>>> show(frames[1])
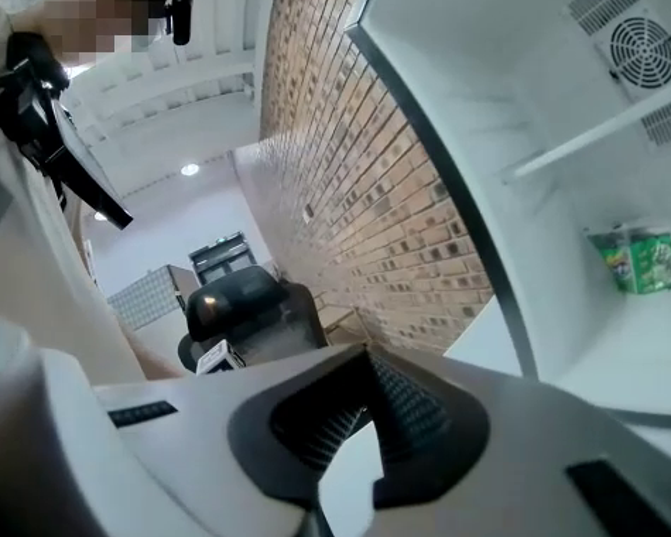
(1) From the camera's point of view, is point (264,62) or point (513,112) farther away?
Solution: point (264,62)
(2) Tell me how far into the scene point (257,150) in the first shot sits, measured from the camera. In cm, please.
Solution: 221.5 cm
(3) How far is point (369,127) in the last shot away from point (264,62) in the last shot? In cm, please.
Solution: 122.4 cm
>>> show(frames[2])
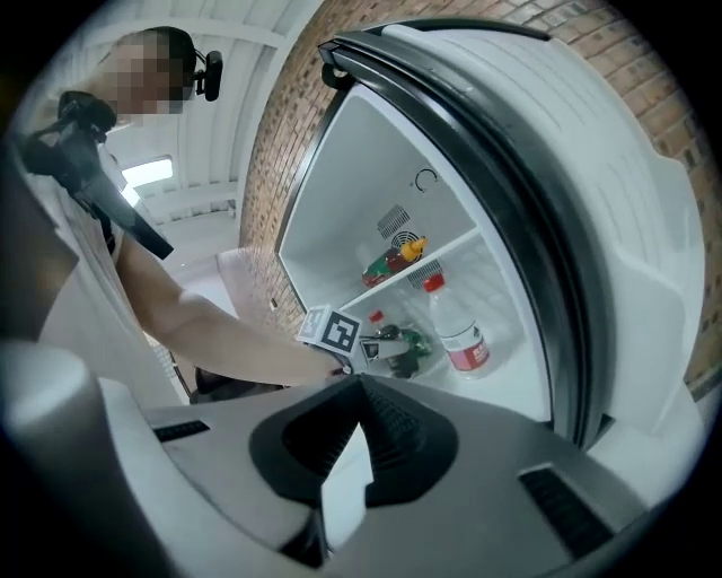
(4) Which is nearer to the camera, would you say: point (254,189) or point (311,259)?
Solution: point (311,259)
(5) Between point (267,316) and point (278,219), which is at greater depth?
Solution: point (267,316)
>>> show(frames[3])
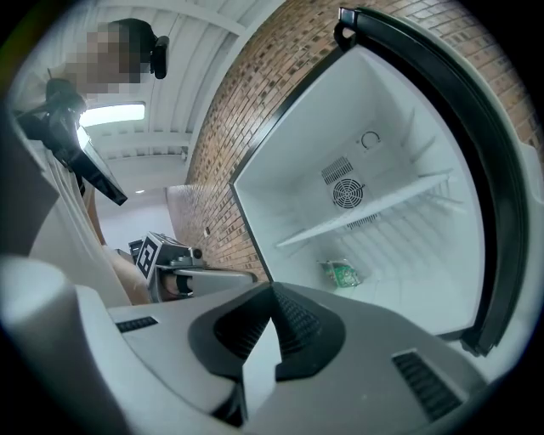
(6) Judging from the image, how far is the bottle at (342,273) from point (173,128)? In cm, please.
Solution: 219.1 cm
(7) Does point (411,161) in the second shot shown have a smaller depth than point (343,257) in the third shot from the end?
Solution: yes
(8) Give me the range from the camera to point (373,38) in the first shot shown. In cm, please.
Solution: 12.4 cm
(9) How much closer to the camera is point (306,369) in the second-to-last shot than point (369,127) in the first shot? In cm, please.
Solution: 38.8 cm
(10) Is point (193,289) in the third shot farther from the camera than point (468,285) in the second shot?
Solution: no
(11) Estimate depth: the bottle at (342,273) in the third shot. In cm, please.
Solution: 31.1 cm
